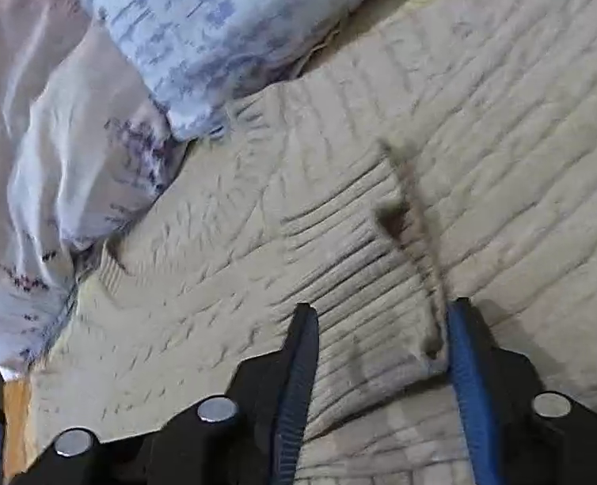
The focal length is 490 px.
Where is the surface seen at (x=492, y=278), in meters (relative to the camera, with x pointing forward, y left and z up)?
(0.123, -0.051, -0.010)

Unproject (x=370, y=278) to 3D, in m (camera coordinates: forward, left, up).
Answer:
(0.160, -0.023, -0.012)

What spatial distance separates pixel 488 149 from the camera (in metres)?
0.13

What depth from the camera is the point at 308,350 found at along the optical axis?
0.400ft

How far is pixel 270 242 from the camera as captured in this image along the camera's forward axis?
210 mm

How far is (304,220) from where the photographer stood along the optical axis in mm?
195

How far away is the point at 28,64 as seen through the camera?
283mm

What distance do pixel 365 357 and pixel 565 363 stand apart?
0.220 ft

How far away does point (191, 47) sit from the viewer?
0.23 m

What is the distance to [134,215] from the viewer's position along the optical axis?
1.149ft

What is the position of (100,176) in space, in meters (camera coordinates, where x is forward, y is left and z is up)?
(0.314, 0.138, 0.042)

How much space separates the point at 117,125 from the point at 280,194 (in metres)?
0.15

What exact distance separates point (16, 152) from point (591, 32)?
36.6cm

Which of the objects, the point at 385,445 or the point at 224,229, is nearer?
the point at 385,445

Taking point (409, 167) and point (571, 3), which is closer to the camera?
point (571, 3)

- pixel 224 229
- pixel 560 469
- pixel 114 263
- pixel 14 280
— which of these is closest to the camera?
pixel 560 469

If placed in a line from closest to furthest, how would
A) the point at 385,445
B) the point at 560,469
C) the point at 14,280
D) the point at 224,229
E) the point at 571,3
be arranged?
the point at 560,469 < the point at 571,3 < the point at 385,445 < the point at 224,229 < the point at 14,280

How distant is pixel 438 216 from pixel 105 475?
0.12 m

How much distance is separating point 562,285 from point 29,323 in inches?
19.57

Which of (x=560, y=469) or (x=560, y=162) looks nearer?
(x=560, y=469)

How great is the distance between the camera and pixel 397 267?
0.15 meters

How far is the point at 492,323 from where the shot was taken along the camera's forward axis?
0.12 metres

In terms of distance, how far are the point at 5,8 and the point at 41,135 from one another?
0.306 feet
